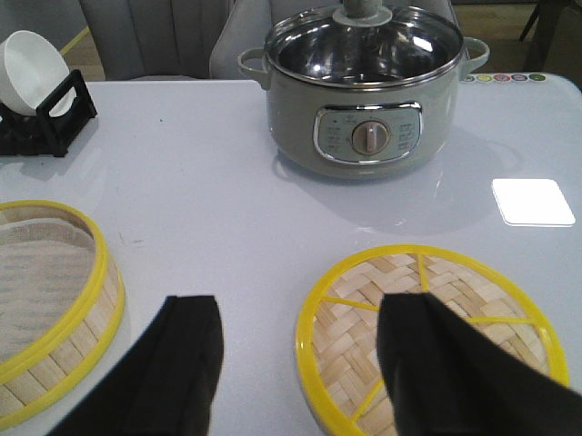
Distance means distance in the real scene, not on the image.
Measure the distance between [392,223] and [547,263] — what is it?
6.30 inches

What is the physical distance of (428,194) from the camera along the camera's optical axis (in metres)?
0.549

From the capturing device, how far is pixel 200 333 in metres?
0.095

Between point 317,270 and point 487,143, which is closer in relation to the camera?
point 317,270

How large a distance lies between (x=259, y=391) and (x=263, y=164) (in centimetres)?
31.7

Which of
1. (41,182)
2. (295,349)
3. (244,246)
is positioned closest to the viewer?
(295,349)

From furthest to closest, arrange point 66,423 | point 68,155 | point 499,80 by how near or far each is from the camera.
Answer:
1. point 499,80
2. point 68,155
3. point 66,423

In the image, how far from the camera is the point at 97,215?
55.2 centimetres

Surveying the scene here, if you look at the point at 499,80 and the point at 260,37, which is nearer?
the point at 499,80

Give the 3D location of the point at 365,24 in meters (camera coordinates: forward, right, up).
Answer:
(0.514, 0.088, 0.208)

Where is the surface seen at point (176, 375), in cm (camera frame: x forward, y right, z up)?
(8.3, -2.1, -3.1)

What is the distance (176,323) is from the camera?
99 mm

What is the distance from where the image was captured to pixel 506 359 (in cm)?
8.1

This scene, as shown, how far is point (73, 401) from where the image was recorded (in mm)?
379

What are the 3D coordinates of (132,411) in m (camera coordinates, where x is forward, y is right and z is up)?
(0.074, -0.026, -0.034)

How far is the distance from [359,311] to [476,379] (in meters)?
0.324

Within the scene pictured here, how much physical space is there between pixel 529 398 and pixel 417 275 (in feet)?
1.194

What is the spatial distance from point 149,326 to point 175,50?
4.944 feet

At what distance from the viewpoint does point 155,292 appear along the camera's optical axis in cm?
45.9

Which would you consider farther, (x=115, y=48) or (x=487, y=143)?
(x=115, y=48)

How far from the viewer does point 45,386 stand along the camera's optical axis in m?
0.363

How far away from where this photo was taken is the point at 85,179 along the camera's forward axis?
60.7 cm
